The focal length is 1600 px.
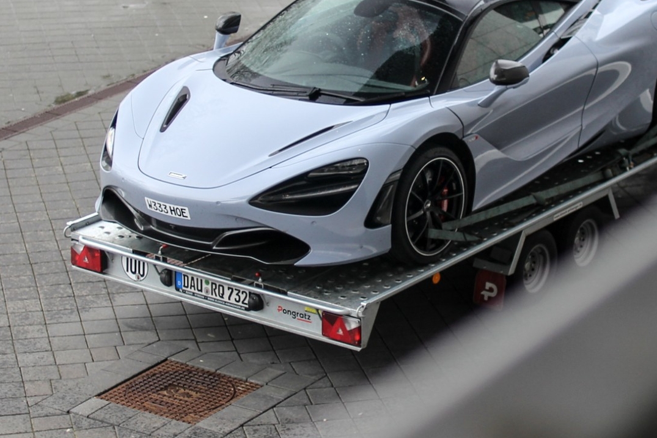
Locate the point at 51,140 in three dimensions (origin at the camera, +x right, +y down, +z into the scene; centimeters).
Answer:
(-213, -60, 1223)

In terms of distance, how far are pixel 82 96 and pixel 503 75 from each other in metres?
5.09

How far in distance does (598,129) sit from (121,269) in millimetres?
3240

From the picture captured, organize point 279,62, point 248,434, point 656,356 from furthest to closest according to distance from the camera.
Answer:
point 279,62 → point 248,434 → point 656,356

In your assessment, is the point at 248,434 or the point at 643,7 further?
the point at 643,7

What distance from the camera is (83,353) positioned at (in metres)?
9.01

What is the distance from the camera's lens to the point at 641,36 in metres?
10.5

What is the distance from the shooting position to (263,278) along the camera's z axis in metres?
8.67

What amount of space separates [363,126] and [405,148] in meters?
0.28

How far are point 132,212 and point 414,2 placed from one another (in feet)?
7.32

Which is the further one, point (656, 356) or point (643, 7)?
point (643, 7)

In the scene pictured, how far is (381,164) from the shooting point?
8.58 metres

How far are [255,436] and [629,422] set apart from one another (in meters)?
7.70

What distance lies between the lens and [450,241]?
907 centimetres

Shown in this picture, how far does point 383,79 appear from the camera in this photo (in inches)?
366

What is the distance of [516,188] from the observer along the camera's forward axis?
9695 millimetres

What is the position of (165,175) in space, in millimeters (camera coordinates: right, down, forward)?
(-900, -241, 8801)

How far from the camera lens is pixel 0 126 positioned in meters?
12.6

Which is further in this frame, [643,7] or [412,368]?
[643,7]

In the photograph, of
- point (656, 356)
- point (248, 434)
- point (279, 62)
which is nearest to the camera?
point (656, 356)

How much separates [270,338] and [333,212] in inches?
47.3

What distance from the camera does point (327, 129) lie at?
880cm

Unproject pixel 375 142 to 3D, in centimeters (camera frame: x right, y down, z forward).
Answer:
(25, -41, 862)
